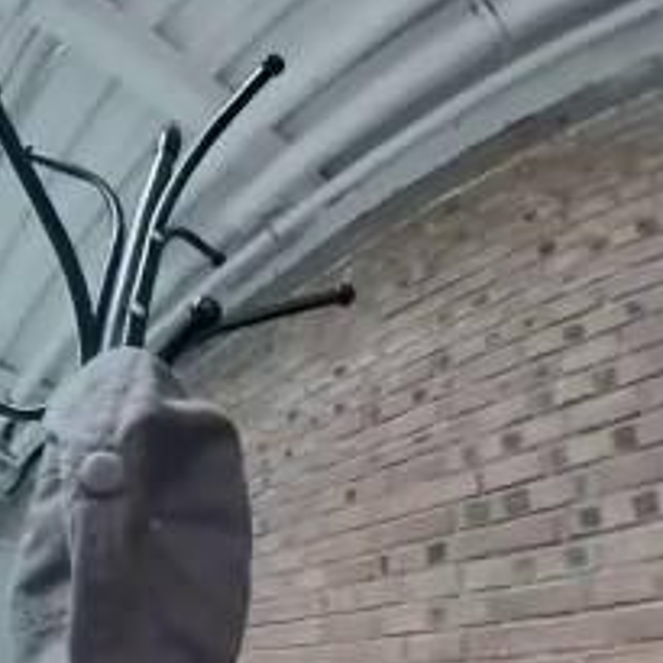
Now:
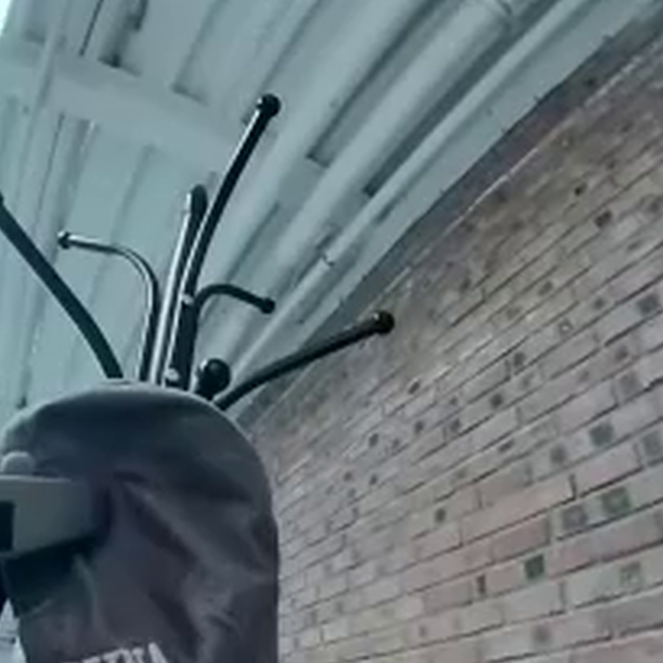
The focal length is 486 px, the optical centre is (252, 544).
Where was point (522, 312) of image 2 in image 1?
[454, 317]
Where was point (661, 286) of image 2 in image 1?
[589, 318]
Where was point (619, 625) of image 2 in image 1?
[508, 612]
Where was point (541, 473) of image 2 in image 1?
[451, 468]
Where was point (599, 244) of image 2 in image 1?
[538, 269]
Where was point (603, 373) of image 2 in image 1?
[522, 386]
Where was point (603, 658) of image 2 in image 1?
[491, 639]
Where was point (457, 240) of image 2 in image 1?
[403, 239]
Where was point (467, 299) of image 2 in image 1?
[403, 295]
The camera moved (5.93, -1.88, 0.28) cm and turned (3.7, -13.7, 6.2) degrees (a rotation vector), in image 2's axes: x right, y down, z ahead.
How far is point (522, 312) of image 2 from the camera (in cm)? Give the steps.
Same point in image 1: (454, 317)
Lens distortion: too large to triangulate
Depth by eye ≈ 86.1 cm
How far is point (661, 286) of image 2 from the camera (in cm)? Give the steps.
Same point in image 1: (589, 318)
Lens distortion: too large to triangulate
Depth by eye ≈ 60.1 cm
